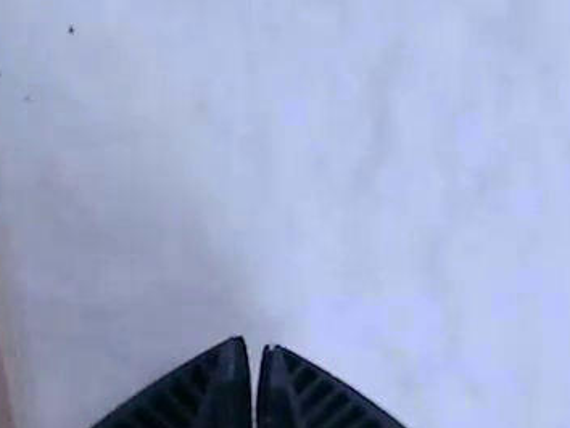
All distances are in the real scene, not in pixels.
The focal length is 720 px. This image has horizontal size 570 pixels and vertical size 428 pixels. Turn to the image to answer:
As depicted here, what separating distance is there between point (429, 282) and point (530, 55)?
43mm

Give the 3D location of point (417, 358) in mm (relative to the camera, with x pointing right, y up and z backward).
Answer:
(25, -27, -133)

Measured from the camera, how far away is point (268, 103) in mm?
130

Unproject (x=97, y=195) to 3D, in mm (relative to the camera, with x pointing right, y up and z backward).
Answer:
(-33, 3, -131)

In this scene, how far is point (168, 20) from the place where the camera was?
128 millimetres

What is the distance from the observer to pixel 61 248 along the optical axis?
13.1 centimetres

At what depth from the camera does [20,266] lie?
131 mm

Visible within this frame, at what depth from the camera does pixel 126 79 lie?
5.08 inches

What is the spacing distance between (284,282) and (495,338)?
1.61 inches

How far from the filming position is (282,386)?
0.113m

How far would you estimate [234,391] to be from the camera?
114 millimetres

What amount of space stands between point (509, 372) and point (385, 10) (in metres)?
0.070

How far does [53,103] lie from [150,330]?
43mm

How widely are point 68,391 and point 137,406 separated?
3.3cm

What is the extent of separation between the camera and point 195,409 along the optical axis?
10.9 centimetres

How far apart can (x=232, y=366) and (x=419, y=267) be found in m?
0.040

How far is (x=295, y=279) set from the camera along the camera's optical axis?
132mm

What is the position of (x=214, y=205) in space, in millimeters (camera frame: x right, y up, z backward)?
(-13, 2, -131)
